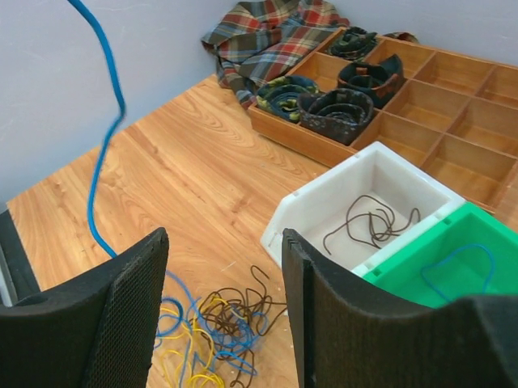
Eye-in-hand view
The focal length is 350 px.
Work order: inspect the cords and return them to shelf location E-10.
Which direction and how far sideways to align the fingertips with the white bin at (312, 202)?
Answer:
Right 9.1 centimetres
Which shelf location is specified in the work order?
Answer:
The specified shelf location is E-10.
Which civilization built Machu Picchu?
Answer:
The Inca civilization
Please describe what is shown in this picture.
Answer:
A black two-fingered gripper is positioned above a wooden surface with a pile of blue, yellow and brown cords, near a white bin, a green bin, a divided wooden tray holding dark rolled items, and a plaid cloth.
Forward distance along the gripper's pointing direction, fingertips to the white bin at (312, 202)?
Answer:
17.3 centimetres
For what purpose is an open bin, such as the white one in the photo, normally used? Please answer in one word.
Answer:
Storage
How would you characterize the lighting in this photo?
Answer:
The scene is brightly and fairly evenly lit.
